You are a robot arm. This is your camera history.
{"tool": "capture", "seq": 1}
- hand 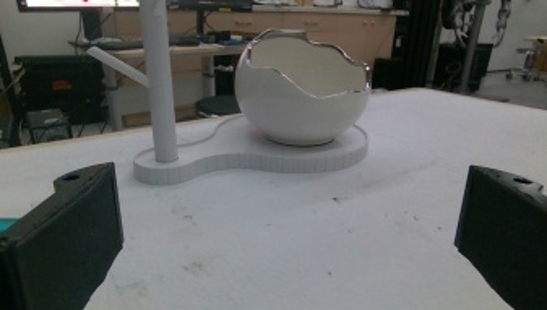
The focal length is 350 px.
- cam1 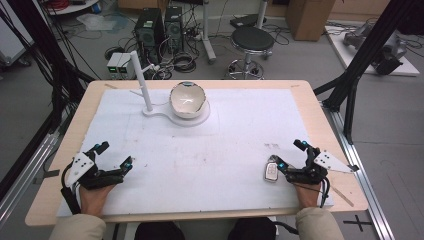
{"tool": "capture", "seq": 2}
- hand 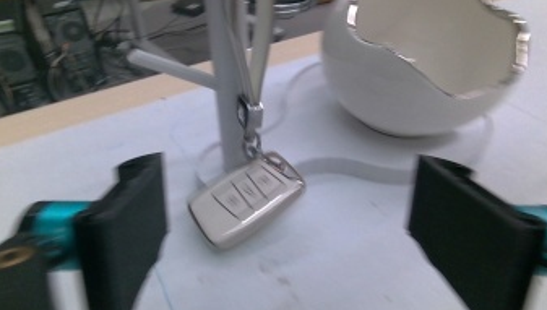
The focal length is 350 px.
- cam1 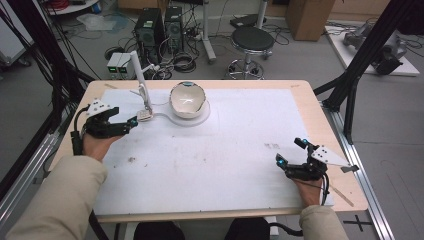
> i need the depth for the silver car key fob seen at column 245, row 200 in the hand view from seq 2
About 221 mm
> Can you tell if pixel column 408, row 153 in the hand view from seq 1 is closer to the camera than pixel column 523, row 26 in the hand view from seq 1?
Yes
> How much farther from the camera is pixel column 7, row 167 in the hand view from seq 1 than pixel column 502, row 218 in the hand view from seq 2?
245 mm
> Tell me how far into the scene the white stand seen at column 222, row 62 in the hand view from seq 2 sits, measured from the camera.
About 185 mm
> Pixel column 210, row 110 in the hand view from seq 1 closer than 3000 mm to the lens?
Yes
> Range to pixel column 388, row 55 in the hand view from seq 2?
About 212 mm
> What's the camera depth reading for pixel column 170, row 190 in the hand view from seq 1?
About 286 mm
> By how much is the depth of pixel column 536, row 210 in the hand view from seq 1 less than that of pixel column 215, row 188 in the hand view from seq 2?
154 mm
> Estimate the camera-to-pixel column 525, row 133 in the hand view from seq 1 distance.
About 468 mm
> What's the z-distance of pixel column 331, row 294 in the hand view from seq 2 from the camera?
About 195 mm
